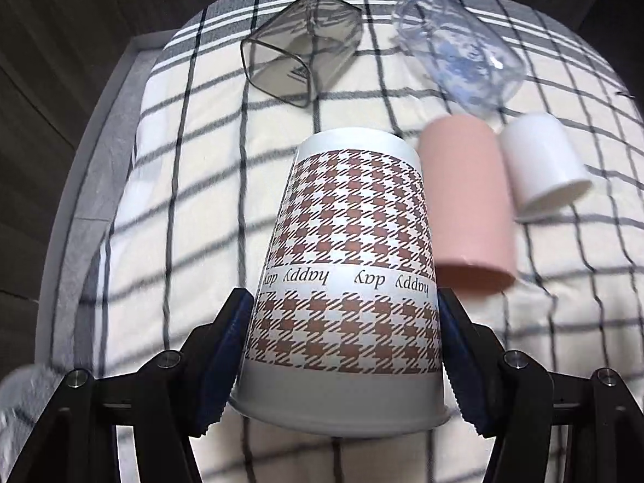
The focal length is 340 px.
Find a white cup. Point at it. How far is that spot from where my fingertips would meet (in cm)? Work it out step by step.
Where the fingertips would meet: pixel (340, 296), depth ≈ 13.1 cm
White cup: pixel (340, 357), depth ≈ 7.7 cm
Forward = object depth - fingertip depth = 7.7 - 13.1 = -5.4 cm
Right of the fingertips ≈ 0.0 cm
Down from the fingertips ≈ 0.2 cm
Total distance = sqrt(forward^2 + right^2 + down^2) = sqrt((-5.4)^2 + 0.0^2 + 0.2^2) = 5.4 cm
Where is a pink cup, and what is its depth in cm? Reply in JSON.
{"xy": [459, 152], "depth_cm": 19.1}
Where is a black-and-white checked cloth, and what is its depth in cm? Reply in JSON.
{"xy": [598, 295], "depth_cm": 21.9}
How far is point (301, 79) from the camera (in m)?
0.28
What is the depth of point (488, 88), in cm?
23.6
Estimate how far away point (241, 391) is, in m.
0.08
